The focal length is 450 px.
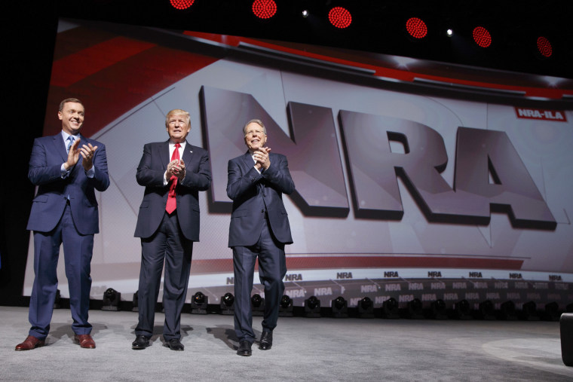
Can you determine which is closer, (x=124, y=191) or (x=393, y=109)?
(x=124, y=191)

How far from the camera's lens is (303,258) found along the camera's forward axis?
5309mm

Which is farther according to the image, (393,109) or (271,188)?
(393,109)

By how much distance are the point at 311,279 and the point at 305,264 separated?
189 mm

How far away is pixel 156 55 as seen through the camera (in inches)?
208

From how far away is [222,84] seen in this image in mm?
5402

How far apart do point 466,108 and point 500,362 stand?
411 centimetres

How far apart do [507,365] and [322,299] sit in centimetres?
275

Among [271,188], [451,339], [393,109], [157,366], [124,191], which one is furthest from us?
[393,109]

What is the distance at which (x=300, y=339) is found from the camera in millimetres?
3516

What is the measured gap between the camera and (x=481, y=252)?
5.84 metres

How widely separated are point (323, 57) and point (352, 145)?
117 centimetres

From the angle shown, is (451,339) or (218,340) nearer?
(218,340)

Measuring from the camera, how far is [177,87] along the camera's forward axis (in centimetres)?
529

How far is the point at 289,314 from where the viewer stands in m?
5.22

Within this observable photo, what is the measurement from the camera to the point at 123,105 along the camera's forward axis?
16.8ft

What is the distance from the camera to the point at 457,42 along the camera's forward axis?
6223mm

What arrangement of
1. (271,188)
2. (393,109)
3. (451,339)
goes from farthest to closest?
(393,109), (451,339), (271,188)

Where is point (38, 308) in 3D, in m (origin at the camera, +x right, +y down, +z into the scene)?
(-1.52, 0.72, 2.75)

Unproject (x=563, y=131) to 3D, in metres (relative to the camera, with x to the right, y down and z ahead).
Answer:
(3.93, -0.84, 6.39)

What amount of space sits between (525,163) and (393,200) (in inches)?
79.8

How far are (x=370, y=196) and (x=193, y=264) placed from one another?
232 centimetres

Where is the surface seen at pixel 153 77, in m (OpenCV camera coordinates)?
(-1.55, -1.33, 5.25)
